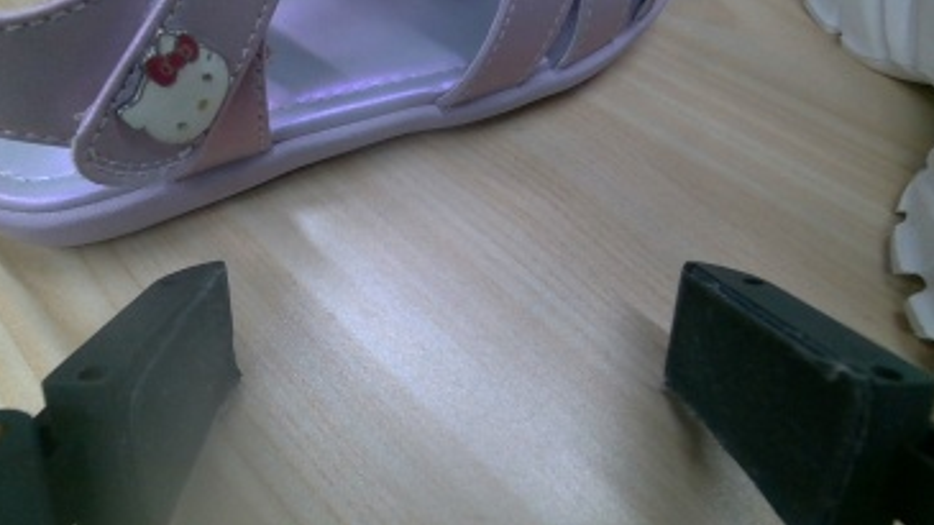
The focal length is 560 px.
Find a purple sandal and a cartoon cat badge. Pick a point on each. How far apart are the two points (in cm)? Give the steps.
Purple sandal: pixel (131, 98), depth ~ 7.6 cm
Cartoon cat badge: pixel (172, 108), depth ~ 7.9 cm
Offset in the image plane ~ 0.4 cm
Depth offset = 7.9 - 7.6 = 0.3 cm
Total distance = sqrt(offset in the image plane**2 + depth offset**2) = sqrt(0.4**2 + 0.3**2) = 0.5 cm
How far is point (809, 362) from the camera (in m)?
0.062
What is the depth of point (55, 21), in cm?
6.9
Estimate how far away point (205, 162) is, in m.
0.102
